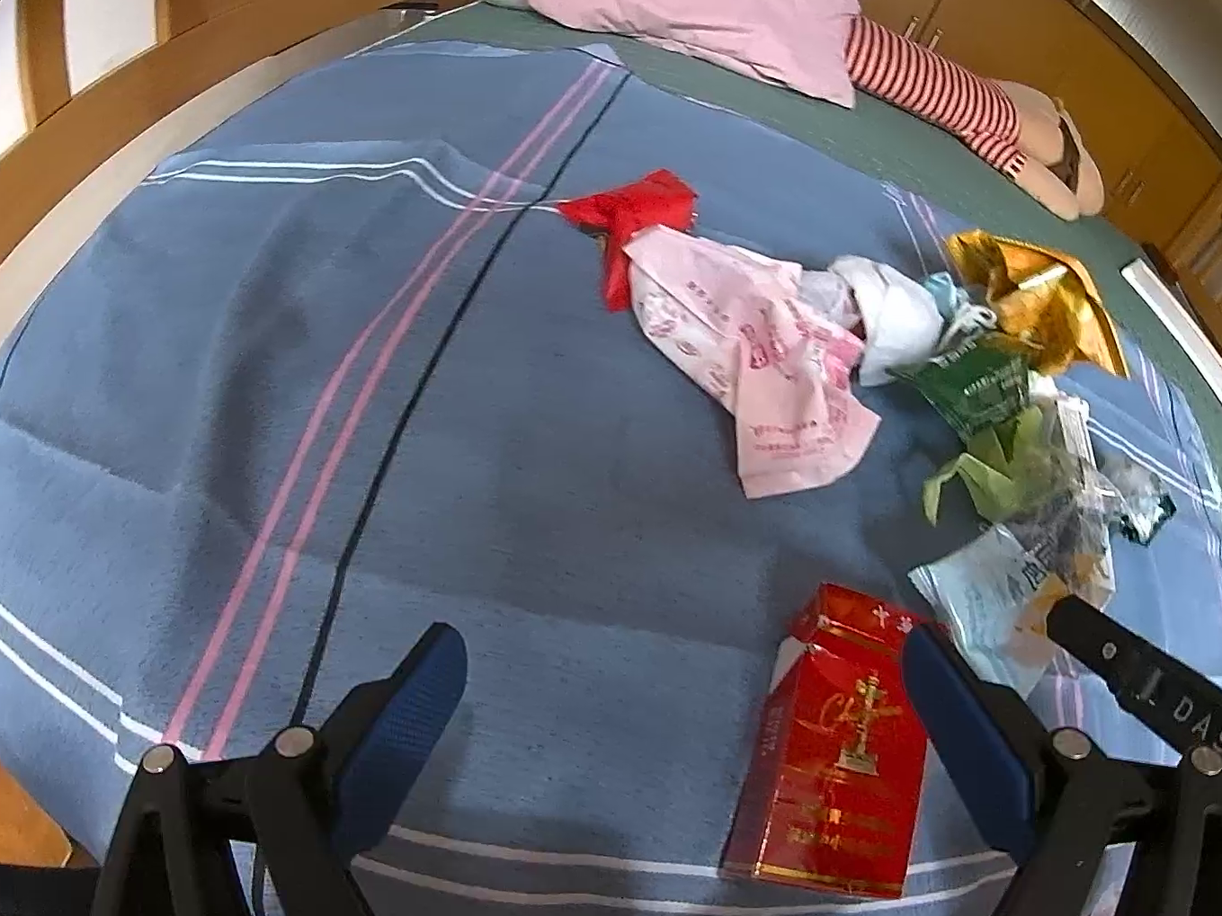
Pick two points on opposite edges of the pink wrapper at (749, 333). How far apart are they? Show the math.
Real size ≈ 12.0 cm
Edges: (687, 234), (841, 478)
Apparent size = √((841 - 687)² + (478 - 234)²) = 289 px
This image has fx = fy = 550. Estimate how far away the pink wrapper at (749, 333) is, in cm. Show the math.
Depth = focal length · real size / apparent size = 550 · 12.0 / 289 = 22.8 cm
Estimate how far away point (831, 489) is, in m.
0.238
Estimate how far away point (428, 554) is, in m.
0.170
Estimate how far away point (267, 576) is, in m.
0.144
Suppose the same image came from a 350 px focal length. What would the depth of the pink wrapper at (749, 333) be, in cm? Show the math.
Depth = focal length · real size / apparent size = 350 · 12.0 / 289 = 14.5 cm
